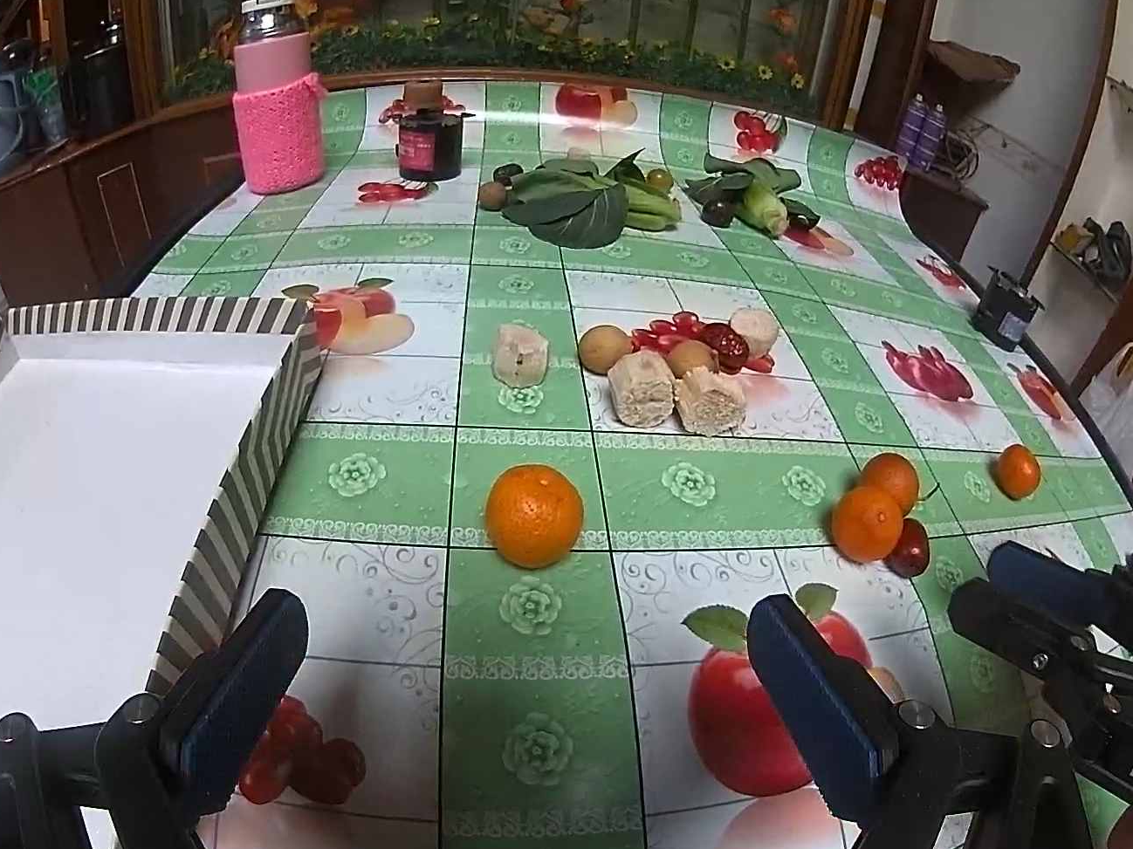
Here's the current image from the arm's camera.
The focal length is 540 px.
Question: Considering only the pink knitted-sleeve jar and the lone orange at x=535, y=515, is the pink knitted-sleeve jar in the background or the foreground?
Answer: The background.

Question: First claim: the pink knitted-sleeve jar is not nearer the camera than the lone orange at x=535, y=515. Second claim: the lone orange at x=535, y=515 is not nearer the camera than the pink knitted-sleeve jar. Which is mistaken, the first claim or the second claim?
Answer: The second claim.

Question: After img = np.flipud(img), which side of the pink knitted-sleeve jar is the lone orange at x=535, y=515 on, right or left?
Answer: Right.

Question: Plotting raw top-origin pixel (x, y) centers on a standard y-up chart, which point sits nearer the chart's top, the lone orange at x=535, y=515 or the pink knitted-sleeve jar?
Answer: The lone orange.

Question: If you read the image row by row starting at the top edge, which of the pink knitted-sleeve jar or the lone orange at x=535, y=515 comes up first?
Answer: The pink knitted-sleeve jar.

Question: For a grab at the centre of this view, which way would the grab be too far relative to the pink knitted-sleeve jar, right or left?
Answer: Right.

